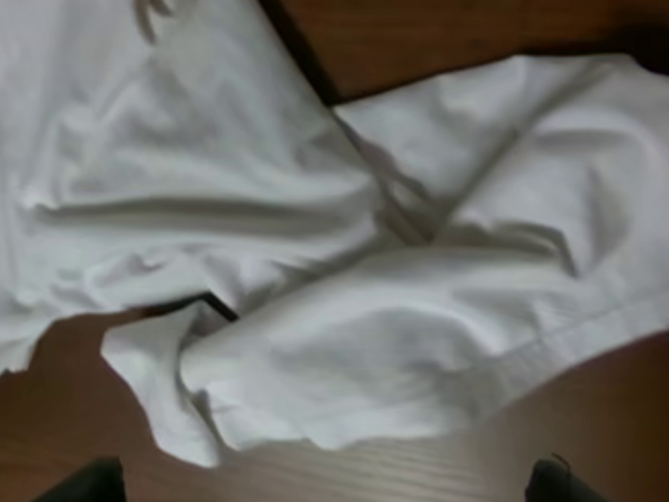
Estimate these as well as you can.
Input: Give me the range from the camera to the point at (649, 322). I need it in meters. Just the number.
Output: 0.277
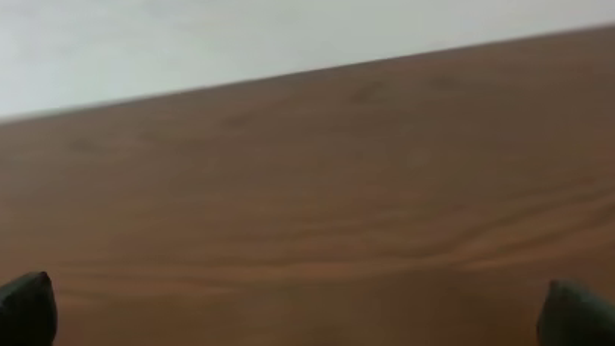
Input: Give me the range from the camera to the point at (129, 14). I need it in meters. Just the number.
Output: 0.579
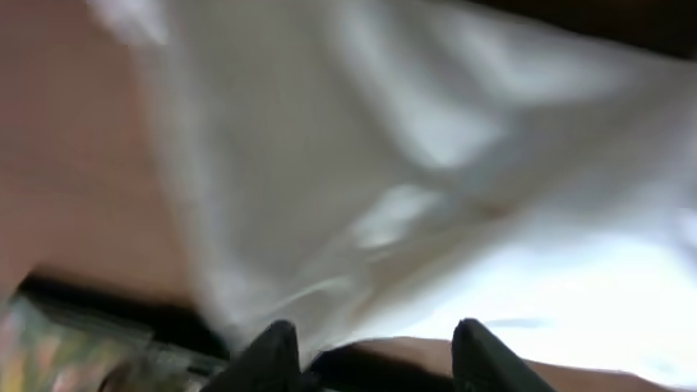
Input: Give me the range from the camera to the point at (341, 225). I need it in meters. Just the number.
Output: 0.195
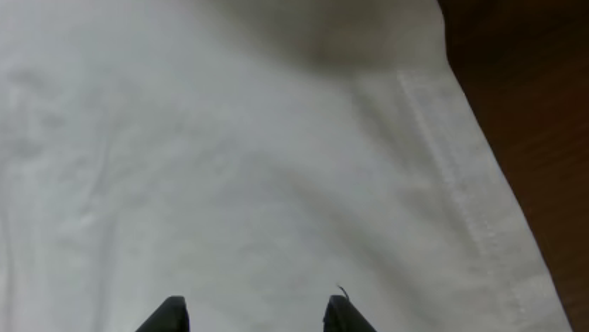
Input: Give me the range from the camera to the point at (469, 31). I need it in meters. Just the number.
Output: 0.175
